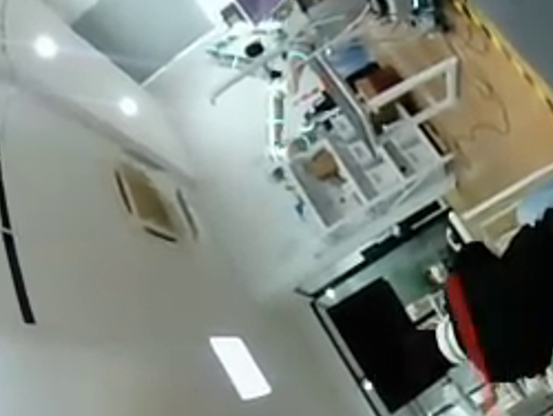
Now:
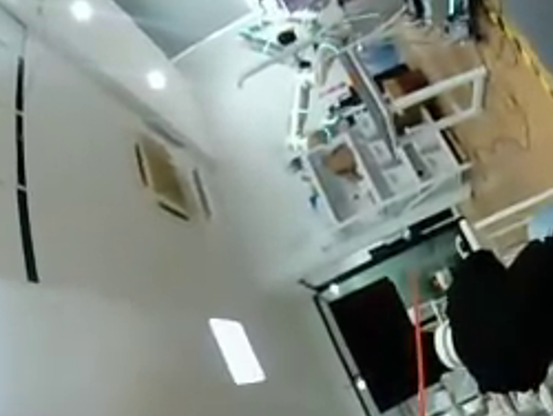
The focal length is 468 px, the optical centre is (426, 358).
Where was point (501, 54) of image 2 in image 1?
[470, 41]
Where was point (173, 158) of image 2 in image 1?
[154, 181]
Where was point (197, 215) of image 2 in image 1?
[185, 236]
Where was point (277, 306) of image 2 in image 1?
[275, 317]
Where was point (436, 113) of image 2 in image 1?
[412, 108]
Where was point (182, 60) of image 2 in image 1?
[152, 84]
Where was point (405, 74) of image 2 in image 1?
[377, 72]
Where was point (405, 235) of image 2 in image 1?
[395, 232]
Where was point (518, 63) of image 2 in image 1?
[489, 49]
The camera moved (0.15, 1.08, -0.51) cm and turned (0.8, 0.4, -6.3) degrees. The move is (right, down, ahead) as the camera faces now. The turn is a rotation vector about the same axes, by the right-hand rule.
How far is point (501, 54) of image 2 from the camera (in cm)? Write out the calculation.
Match in image 1: (470, 41)
Lens distortion: too large to triangulate
Depth by eye ≈ 222.6 cm
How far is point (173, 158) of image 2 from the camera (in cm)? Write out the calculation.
Match in image 1: (154, 181)
Lens distortion: too large to triangulate
Depth by eye ≈ 378.6 cm
